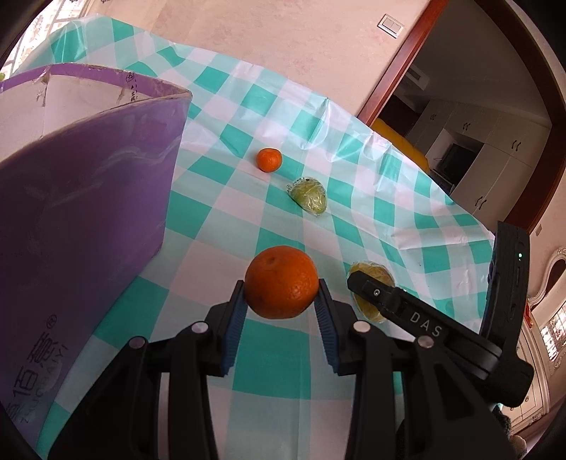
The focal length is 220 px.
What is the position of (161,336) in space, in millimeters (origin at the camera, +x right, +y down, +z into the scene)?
(-75, 65, 110)

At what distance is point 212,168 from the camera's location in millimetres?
290

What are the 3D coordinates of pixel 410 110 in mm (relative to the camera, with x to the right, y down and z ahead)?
(2737, -2605, 3537)

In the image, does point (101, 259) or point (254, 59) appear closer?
point (101, 259)

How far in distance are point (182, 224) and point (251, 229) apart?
74 millimetres

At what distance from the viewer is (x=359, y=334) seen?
69mm

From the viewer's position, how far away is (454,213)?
1.382ft

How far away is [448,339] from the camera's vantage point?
0.082 m

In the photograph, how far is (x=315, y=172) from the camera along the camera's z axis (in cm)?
42.3

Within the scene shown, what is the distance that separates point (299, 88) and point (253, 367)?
47.1 cm

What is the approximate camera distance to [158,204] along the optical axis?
12.0 cm

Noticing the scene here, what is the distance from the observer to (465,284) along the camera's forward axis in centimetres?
30.4

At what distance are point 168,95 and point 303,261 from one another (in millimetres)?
127

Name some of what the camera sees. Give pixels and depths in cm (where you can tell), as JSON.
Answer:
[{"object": "purple box", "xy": [81, 219]}, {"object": "doorway", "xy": [460, 117]}, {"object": "wrapped green fruit", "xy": [309, 195], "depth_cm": 31.8}]

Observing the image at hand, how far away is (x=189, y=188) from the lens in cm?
23.4

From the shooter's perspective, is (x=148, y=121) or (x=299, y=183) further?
(x=299, y=183)

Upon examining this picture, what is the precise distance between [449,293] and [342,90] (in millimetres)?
741

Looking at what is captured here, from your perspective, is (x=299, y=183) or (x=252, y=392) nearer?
(x=252, y=392)
